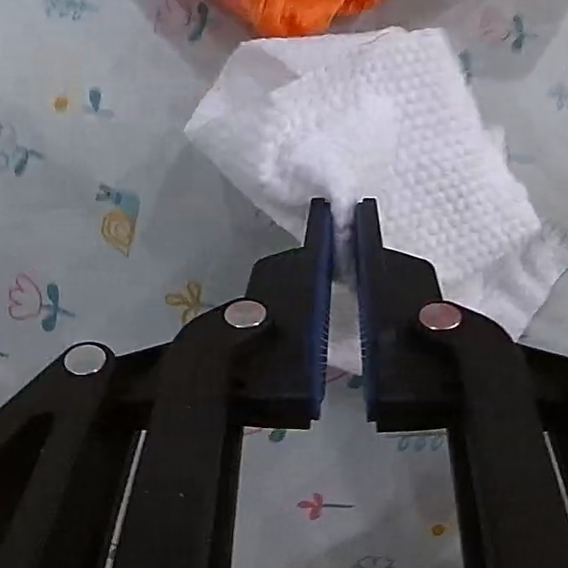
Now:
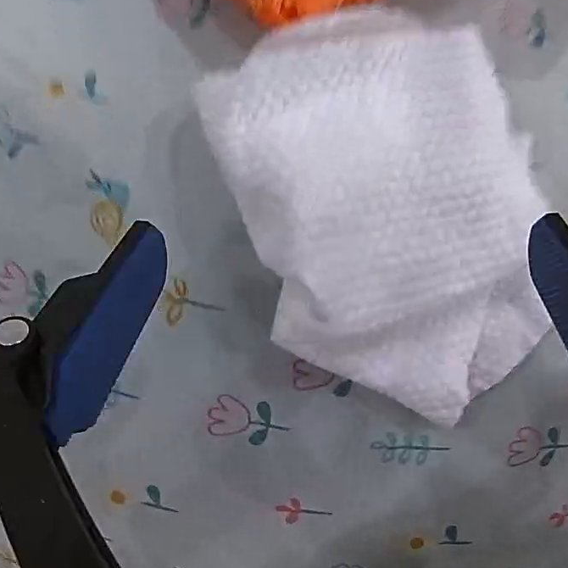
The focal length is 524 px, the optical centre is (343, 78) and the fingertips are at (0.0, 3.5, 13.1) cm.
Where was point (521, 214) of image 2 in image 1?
[503, 201]
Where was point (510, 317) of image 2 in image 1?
[501, 302]
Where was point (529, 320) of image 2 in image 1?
[518, 304]
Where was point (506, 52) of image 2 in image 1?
[489, 55]
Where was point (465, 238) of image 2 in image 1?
[456, 227]
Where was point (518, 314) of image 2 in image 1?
[507, 298]
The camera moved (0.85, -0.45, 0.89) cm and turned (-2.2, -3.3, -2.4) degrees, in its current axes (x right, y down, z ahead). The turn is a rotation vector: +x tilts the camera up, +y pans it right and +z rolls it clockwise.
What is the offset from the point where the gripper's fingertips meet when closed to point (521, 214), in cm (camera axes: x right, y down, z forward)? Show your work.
Match in image 1: (503, 201)
Lens distortion: large, but it has little effect on this depth
With the camera's turn undone = (503, 201) rotated by (2.2, 3.3, 2.4) degrees = (530, 189)
Shift in y = 189 − 214 = -25 px
Pixels from centre = 189 − 78 = 111 px
Depth = (focal length × move down − pixels from centre × move ahead) ÷ shift = (524 × (-0.45) − 111 × 0.89) ÷ (-25) = (-235.8 − 98.79) ÷ (-25) = -334.59 ÷ (-25) = 13.4 cm
Right of the camera ≈ 4.9 cm
Down from the camera ≈ 3.7 cm
From the fingertips = (right, down, depth) − fingertips = (4.9, 3.7, 13.4) − (0.0, 3.5, 13.1) = (4.9, 0.2, 0.3) cm
If I closed now, would that point be between the fingertips? maybe
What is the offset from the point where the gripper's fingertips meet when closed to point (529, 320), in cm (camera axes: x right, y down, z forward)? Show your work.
Match in image 1: (518, 304)
Lens distortion: too large to triangulate
Depth by eye ≈ 14.2 cm
Right of the camera ≈ 5.7 cm
Down from the camera ≈ 7.5 cm
From the fingertips = (right, down, depth) − fingertips = (5.7, 7.5, 14.2) − (0.0, 3.5, 13.1) = (5.7, 4.0, 1.1) cm
If I closed now, would that point be between the fingertips? no
